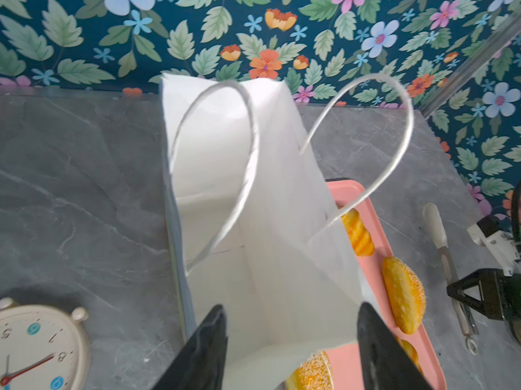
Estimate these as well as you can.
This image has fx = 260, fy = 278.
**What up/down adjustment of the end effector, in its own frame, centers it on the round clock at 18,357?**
Down by 19.1 cm.

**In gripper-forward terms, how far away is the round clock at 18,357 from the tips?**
9.8 cm.

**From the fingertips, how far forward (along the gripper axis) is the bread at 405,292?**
24.2 cm.

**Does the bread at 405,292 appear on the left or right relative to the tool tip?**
Right.

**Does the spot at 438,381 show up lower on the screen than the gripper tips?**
Yes.

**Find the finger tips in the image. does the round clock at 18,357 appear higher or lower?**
Lower.

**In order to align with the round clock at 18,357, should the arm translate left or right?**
Left.

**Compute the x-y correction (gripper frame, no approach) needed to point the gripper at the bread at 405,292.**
Right by 18.9 cm; down by 28.2 cm.

